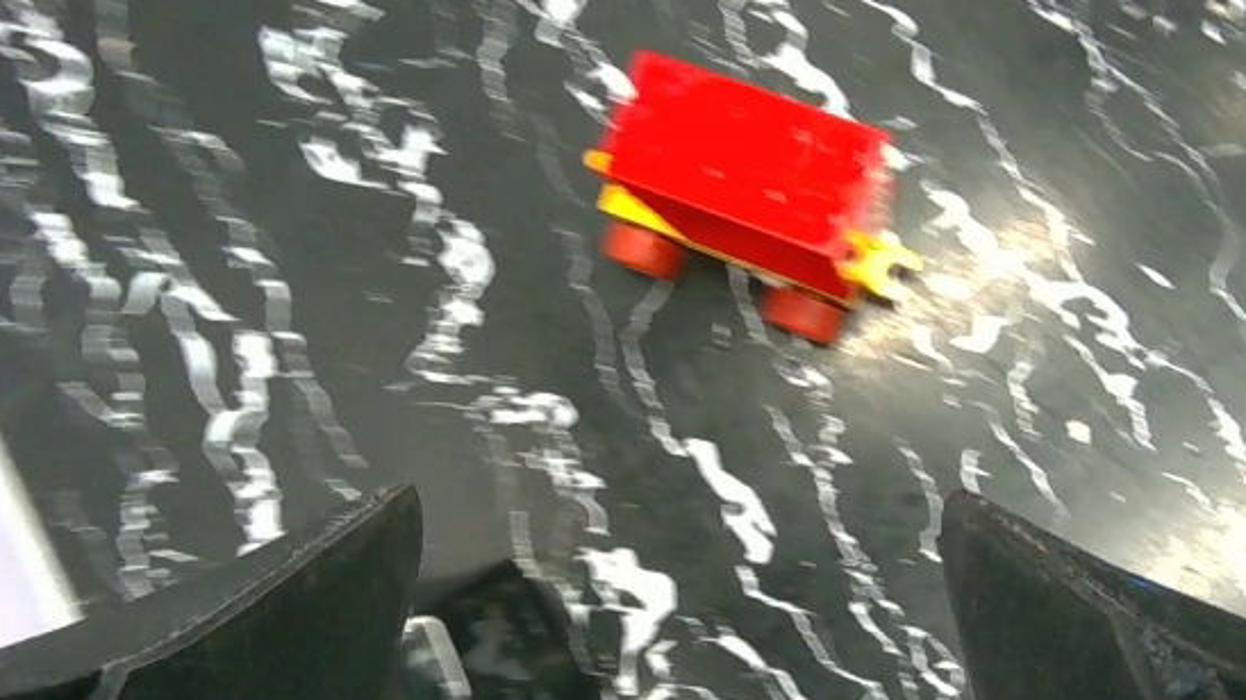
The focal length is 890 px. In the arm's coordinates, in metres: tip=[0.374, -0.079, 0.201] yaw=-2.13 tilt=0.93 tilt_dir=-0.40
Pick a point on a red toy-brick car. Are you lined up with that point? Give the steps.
Red toy-brick car: pixel (731, 169)
Going straight down, the gripper lands at: (785, 470)
Error right in the picture: about -0.001 m
Error up in the picture: about 0.076 m
Picture right, in the arm's axes = (cos(yaw), sin(yaw)) = (cos(-2.13), sin(-2.13)) = (-0.531, -0.848)
Picture up, in the arm's axes = (-sin(yaw), cos(yaw)) = (0.848, -0.531)
Move = error right * picture right + error up * picture up = -0.001 * (-0.531, -0.848) + 0.076 * (0.848, -0.531) = (0.065, -0.040) m
Goal = tip + move = (0.374, -0.079) + (0.065, -0.040) = (0.439, -0.119) m
Distance to move = sqrt(0.065^2 + (-0.040)^2) = 0.076 m
Lined up (within 0.02 m)? 0.076 >= 0.02, so no
